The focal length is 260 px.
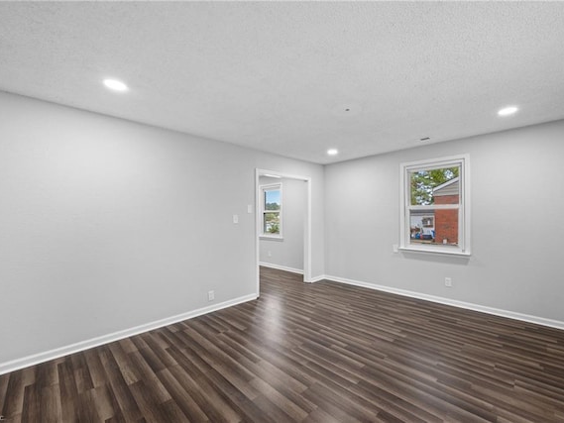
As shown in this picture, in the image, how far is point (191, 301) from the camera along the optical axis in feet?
11.5

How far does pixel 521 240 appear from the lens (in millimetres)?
3244

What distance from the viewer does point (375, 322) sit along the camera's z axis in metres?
3.24

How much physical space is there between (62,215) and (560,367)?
4890mm

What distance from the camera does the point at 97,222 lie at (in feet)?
9.18

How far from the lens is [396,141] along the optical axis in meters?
3.82

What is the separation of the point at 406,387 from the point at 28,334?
3363 millimetres

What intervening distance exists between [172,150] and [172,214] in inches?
33.1

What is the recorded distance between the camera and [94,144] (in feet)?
9.15

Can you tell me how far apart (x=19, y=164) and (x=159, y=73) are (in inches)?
63.6

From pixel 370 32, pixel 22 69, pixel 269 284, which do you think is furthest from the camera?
pixel 269 284

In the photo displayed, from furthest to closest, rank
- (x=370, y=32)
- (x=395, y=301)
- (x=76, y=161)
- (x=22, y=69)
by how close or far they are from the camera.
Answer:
(x=395, y=301), (x=76, y=161), (x=22, y=69), (x=370, y=32)

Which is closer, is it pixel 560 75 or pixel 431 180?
pixel 560 75

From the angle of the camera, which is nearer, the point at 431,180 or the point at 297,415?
the point at 297,415

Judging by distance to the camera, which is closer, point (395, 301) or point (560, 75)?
point (560, 75)

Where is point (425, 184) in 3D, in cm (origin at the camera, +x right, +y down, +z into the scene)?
(238, -44, 418)

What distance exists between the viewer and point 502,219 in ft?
11.1

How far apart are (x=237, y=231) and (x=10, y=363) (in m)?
2.63

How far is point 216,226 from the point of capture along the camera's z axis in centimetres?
378

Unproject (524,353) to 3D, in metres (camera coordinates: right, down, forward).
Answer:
(2.40, 1.40, 2.48)

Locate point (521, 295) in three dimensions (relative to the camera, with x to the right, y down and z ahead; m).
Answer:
(3.10, 1.09, 3.24)

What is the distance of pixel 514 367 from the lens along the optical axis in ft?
7.40

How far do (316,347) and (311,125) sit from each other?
2.54 meters
